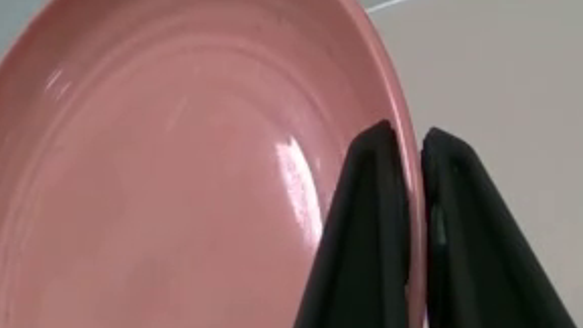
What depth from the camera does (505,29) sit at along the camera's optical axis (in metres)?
0.537

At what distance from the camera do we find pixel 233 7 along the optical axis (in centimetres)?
16.1

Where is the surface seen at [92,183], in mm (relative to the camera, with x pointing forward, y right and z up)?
(184, -53, -5)

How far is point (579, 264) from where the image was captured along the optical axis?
307 millimetres

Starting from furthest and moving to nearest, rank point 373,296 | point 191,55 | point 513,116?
point 513,116, point 191,55, point 373,296

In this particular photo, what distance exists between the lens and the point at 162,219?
0.551ft

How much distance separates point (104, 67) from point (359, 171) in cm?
10.5

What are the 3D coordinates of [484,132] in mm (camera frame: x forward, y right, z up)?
(435, 130, 21)

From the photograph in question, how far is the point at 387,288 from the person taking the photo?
0.085 m

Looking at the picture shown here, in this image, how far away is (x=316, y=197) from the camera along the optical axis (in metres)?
0.141

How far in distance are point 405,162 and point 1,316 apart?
0.133 meters

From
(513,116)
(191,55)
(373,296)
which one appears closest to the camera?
(373,296)

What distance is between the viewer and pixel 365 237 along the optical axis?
0.094 meters

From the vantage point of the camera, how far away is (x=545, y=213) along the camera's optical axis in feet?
1.138

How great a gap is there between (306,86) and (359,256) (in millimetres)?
62

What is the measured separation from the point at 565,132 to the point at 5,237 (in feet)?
1.045

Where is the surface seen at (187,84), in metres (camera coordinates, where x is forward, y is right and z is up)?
(0.171, -0.026, 0.020)

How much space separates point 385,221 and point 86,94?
0.395 feet

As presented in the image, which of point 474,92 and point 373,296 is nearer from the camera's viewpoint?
point 373,296

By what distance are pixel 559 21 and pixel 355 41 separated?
1.411 ft

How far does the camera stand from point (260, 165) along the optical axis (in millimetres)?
153

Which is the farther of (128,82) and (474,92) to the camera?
(474,92)
